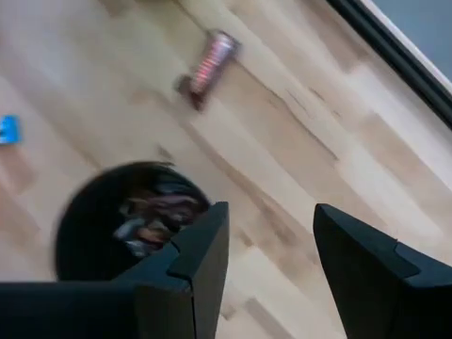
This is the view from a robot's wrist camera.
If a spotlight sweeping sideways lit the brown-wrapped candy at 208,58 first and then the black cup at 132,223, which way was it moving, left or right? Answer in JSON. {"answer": "left"}
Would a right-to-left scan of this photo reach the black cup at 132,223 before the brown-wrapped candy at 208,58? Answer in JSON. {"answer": "no"}
